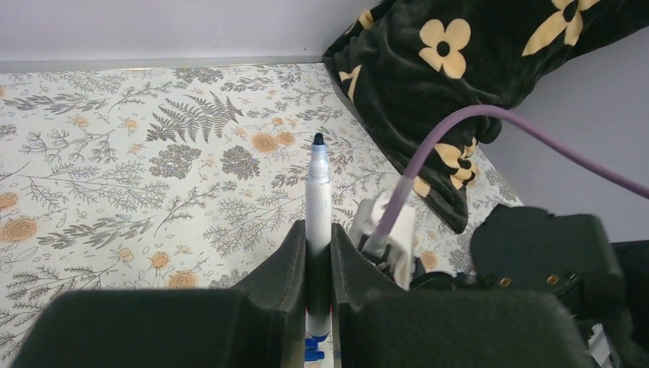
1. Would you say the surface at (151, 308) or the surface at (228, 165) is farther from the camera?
The surface at (228, 165)
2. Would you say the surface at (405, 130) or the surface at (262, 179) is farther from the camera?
The surface at (405, 130)
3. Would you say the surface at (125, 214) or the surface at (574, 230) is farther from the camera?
The surface at (125, 214)
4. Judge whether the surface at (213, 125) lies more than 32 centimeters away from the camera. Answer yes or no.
Yes
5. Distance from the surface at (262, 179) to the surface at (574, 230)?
39.8 centimeters
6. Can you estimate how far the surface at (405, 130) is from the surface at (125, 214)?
47.3 centimeters
